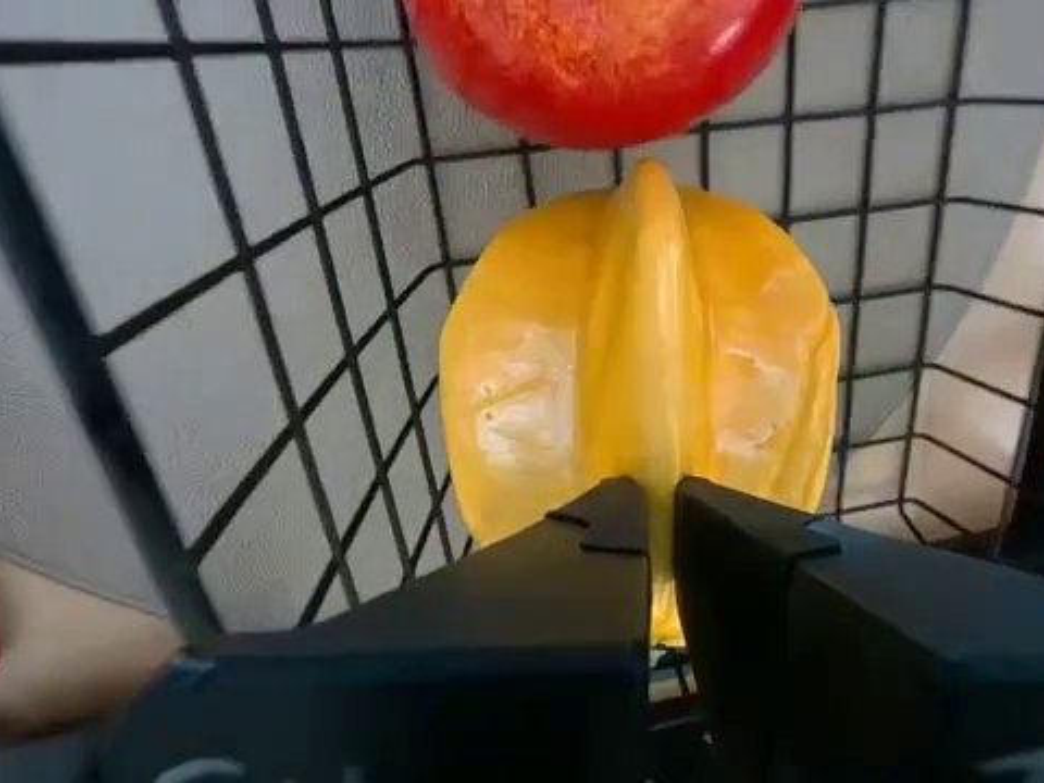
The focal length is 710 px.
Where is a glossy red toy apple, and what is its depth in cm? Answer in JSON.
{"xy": [592, 72], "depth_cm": 12.4}
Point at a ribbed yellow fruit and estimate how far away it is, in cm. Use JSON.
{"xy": [640, 340], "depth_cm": 10.7}
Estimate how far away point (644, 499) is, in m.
0.09
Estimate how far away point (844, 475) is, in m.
0.26
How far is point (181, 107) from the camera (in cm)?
17.5
